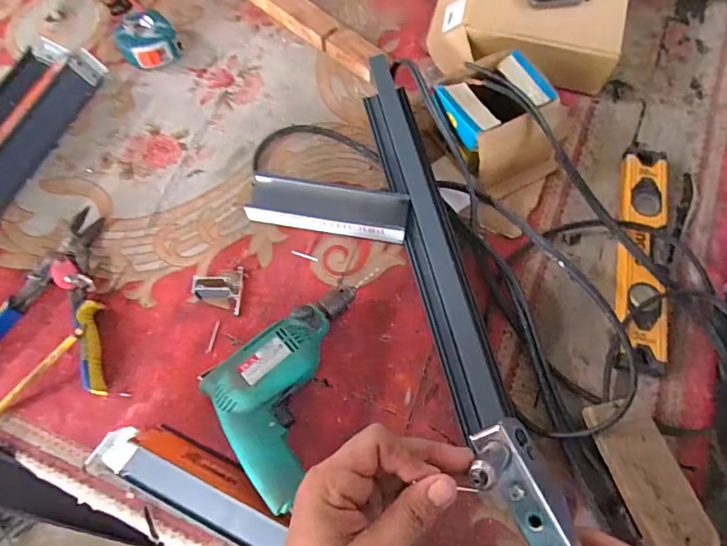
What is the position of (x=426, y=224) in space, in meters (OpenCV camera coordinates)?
(0.071, -0.054, 0.551)

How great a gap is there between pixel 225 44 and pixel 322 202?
33.5 centimetres

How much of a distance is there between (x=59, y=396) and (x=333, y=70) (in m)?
0.54

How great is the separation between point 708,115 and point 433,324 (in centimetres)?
51.2

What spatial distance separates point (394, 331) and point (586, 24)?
0.49 meters

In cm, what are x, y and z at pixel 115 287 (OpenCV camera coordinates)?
(-29.2, 1.7, 58.1)

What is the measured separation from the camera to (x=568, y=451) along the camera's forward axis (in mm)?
505

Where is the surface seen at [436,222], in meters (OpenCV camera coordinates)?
(0.080, -0.056, 0.543)

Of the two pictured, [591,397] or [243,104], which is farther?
[243,104]

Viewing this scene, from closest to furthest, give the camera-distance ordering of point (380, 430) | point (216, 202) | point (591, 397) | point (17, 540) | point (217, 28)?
1. point (380, 430)
2. point (591, 397)
3. point (216, 202)
4. point (217, 28)
5. point (17, 540)

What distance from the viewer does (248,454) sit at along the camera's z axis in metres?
0.46

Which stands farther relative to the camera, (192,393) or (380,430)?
(192,393)

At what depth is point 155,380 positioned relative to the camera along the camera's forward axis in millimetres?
539

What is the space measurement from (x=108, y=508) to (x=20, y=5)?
0.78m

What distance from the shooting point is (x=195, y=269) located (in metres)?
0.59

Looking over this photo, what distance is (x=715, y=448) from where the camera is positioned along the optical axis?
51.4 centimetres

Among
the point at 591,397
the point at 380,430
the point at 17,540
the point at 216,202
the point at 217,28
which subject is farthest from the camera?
the point at 17,540

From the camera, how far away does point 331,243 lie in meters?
0.61

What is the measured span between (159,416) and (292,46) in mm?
545

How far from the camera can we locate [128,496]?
19.42 inches

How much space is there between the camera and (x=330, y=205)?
0.59 m

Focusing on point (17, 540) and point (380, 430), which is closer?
point (380, 430)

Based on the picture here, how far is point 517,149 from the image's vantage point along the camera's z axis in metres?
0.61
